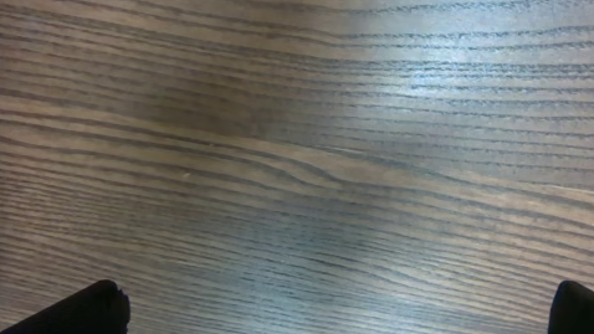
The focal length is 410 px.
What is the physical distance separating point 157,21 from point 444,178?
146 millimetres

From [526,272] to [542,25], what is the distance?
4.57 inches

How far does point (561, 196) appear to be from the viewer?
0.18m

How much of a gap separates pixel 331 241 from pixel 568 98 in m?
0.13

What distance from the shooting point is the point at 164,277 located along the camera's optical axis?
0.21 m

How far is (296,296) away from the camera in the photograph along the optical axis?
0.21 m

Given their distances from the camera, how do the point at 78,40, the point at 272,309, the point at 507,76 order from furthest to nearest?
the point at 272,309, the point at 78,40, the point at 507,76

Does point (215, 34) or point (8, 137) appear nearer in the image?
point (215, 34)

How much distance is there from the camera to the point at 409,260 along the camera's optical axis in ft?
0.64

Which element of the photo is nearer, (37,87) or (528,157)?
(528,157)

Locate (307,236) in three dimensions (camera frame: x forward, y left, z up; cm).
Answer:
(19.9, -0.6, -3.4)

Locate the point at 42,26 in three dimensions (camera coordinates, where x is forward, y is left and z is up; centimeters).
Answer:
(18.8, 11.3, 6.3)

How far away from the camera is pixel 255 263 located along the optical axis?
0.677 ft

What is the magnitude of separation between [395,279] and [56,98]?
0.18 meters

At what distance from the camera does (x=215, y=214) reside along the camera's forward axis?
0.20 m

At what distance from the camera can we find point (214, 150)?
0.633 feet

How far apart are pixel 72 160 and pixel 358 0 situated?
154 mm

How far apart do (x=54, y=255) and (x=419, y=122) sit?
0.645 ft

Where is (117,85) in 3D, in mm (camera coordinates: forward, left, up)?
(191, 81, 37)

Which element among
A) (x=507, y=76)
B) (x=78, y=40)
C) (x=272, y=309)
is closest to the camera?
(x=507, y=76)

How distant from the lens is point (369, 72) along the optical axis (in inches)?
6.86

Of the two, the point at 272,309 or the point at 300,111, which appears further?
the point at 272,309

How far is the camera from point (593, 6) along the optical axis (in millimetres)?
155
